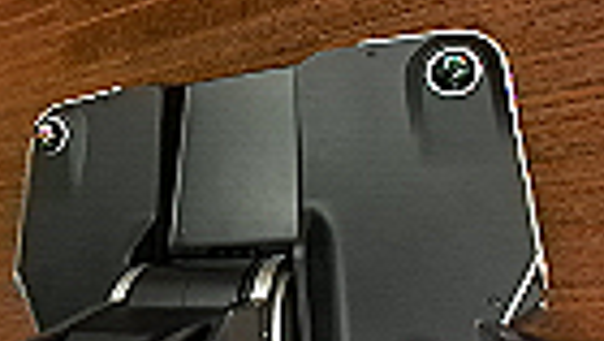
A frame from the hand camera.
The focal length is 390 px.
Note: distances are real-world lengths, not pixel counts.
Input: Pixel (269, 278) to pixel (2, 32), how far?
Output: Taking depth into account, pixel (269, 278) and pixel (2, 32) are 1005 mm apart.
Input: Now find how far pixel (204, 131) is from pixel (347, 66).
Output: The actual distance between pixel (347, 66) and pixel (204, 131) is close to 214 mm.
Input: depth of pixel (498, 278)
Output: The distance between the lens and pixel (498, 278) is 363 mm.
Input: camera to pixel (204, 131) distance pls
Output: The estimated depth of pixel (204, 131) from the camera is 530 mm.
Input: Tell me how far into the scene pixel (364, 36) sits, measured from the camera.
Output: Along the camera's viewing axis, pixel (364, 36) is 704 mm out.
